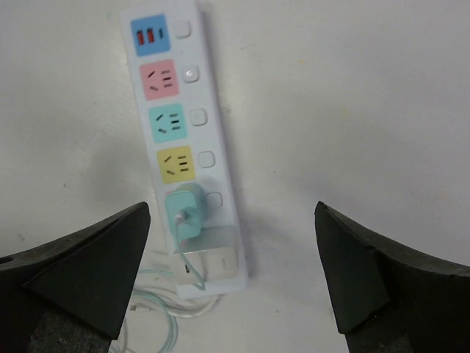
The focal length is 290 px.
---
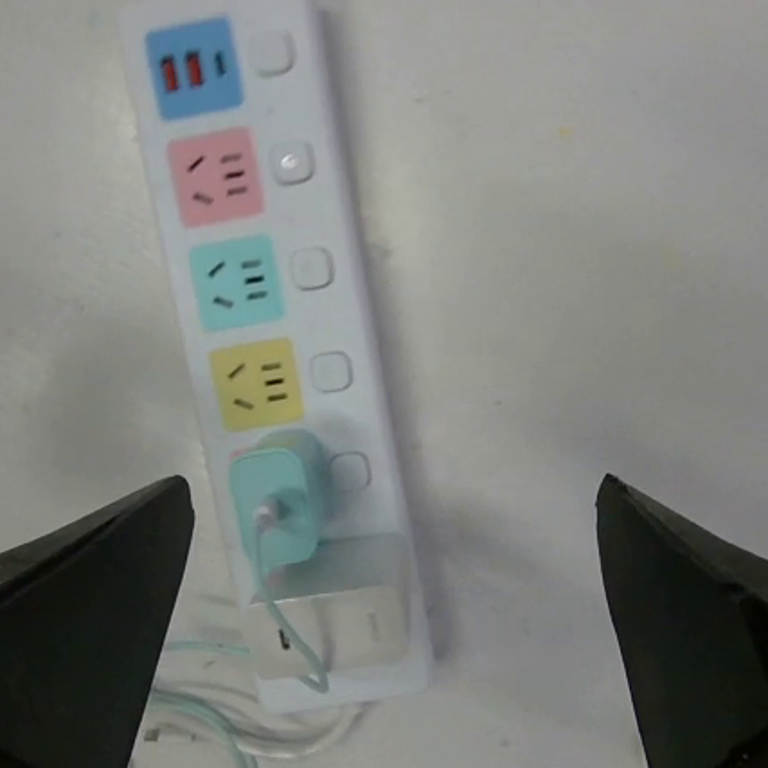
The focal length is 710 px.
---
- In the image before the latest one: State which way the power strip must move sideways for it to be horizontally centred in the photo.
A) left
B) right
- B) right
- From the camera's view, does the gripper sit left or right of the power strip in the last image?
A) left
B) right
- B) right
